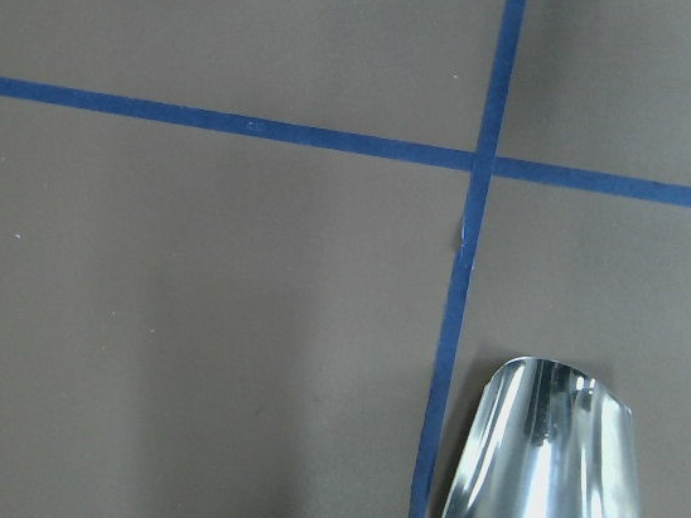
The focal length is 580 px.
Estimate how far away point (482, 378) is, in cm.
30.6
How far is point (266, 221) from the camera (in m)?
0.311
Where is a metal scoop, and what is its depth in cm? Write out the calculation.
Position in the image: (544, 463)
Edges: (460, 454), (634, 454)
Size in pixels = 634 − 460 = 174 px
Real size ≈ 9.0 cm
Distance from the camera = focal length × real size / size in pixels = 580 × 9.0 / 174 = 30.0 cm
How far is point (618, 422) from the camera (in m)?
0.291
